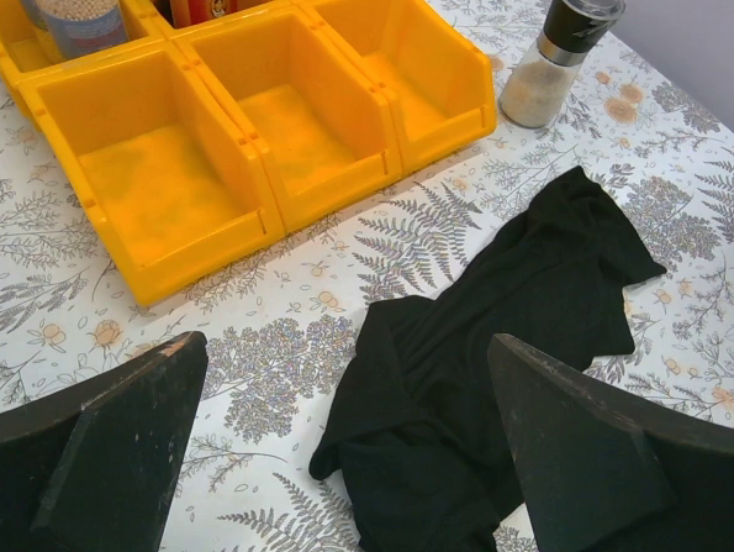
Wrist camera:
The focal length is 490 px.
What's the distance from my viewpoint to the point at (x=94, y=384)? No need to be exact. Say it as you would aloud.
Ten centimetres.

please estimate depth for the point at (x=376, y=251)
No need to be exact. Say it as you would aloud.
Forty-two centimetres.

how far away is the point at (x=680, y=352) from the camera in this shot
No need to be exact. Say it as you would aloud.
Forty-three centimetres.

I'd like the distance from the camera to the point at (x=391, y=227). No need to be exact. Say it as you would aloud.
Forty-four centimetres.

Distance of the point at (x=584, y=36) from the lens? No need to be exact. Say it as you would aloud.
Forty-four centimetres.

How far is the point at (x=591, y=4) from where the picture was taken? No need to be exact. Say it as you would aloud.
Forty-three centimetres.

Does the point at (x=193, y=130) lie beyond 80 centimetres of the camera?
No.

